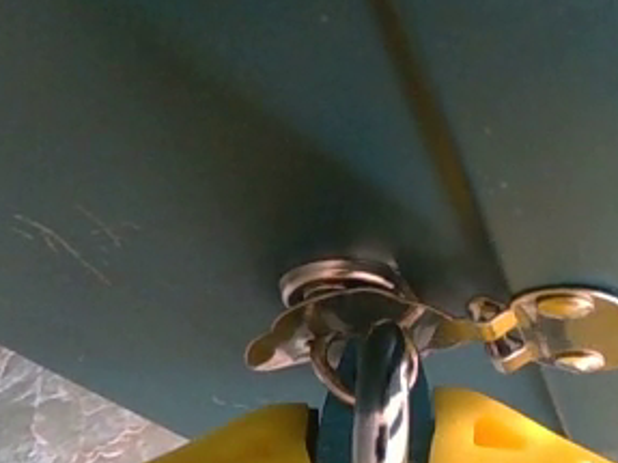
Operator: Can you tell how far the surface at 382,50 is from the camera? Answer in a sentence.
Robot: The camera is separated from the surface at 382,50 by 0.055 meters.
Operator: Tell me if the surface at 369,93 is beyond 0.094 meters from the camera. (yes/no)
Robot: no
Operator: Tell me how far into the scene the surface at 431,253 sits, measured from the camera. Answer in a sentence.
Robot: The estimated depth of the surface at 431,253 from the camera is 0.080 meters.
